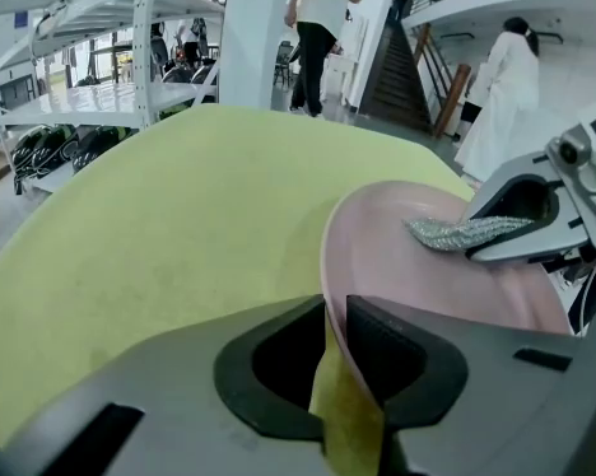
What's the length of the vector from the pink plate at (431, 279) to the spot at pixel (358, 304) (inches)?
3.7 inches

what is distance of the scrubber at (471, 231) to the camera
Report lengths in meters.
0.117 meters

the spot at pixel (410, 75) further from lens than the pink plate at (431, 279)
Yep

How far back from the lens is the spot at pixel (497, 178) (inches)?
4.6 inches

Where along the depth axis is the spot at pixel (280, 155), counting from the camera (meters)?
0.269 meters

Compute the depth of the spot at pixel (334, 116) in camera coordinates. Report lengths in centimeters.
196.4 centimeters

